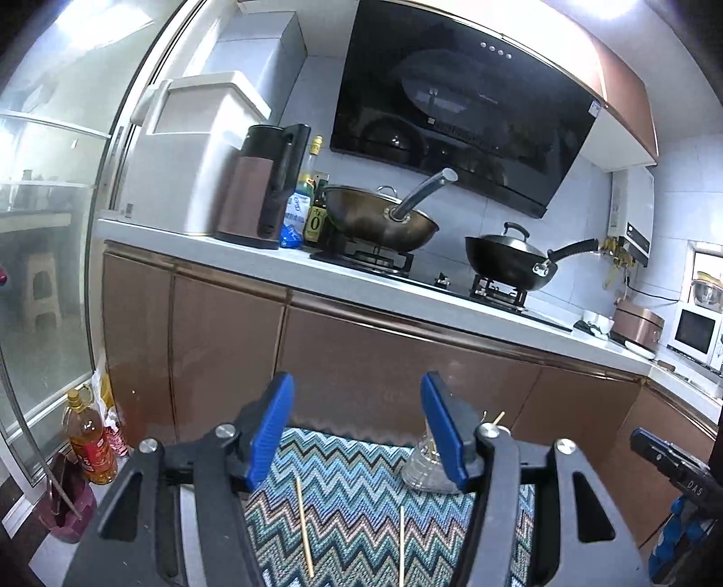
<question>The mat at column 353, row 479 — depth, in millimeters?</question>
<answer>Around 435 mm.</answer>
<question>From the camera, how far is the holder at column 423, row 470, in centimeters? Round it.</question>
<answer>It's about 42 cm away.</answer>
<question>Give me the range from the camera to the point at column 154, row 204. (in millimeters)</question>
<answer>It's roughly 446 mm from the lens.</answer>
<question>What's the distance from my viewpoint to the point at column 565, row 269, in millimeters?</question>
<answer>1039 mm from the camera.</answer>
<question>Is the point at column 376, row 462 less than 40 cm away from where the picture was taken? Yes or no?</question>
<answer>no</answer>
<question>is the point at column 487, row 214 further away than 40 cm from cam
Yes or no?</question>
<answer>yes</answer>
